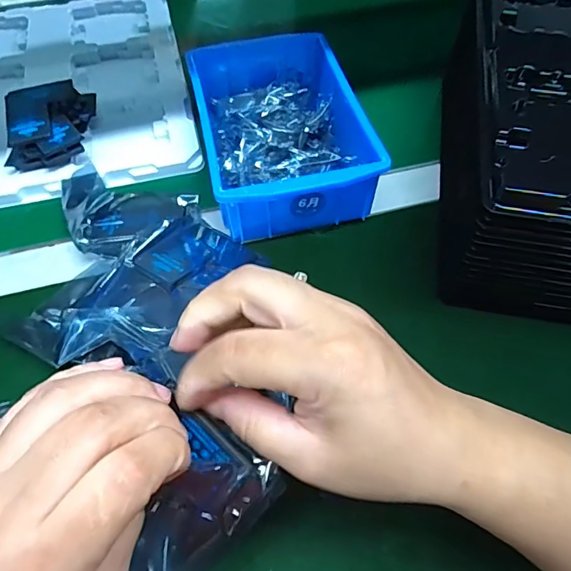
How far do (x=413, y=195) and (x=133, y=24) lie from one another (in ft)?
1.328

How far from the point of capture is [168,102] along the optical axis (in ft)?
1.550

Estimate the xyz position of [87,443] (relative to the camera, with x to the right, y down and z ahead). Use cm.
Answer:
(-6.4, 5.1, 14.8)

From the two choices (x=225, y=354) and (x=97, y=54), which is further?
(x=97, y=54)

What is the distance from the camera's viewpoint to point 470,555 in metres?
0.259

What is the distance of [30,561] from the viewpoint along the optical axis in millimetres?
133

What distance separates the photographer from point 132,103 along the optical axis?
0.480 metres

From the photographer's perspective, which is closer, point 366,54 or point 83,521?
point 83,521

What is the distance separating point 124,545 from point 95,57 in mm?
528

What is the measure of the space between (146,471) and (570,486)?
162 mm

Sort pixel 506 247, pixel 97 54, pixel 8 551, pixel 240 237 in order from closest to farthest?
pixel 8 551, pixel 506 247, pixel 240 237, pixel 97 54

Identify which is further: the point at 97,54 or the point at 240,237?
the point at 97,54

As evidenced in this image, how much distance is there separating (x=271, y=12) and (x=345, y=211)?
402mm

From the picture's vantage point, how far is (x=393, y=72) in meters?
0.518

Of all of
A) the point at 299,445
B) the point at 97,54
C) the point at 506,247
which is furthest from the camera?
the point at 97,54

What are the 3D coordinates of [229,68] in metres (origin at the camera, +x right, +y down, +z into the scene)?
(-0.054, -0.210, 0.446)

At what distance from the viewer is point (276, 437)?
0.177m

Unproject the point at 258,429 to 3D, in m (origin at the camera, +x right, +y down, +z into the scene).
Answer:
(-0.011, 0.057, 0.180)

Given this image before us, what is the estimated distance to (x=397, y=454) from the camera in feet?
0.537

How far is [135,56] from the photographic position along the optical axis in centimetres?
52.4

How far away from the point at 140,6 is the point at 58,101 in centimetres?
23.4

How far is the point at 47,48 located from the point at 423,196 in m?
0.454

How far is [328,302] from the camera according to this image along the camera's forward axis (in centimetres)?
17.9
